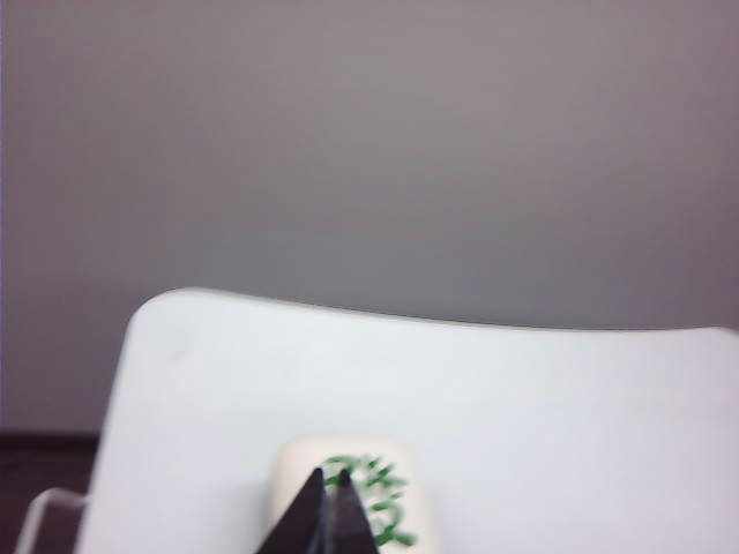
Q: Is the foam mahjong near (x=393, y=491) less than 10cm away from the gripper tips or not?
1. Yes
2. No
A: 2.
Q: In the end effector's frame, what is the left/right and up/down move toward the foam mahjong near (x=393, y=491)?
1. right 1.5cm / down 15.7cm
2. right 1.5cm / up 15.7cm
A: 1.
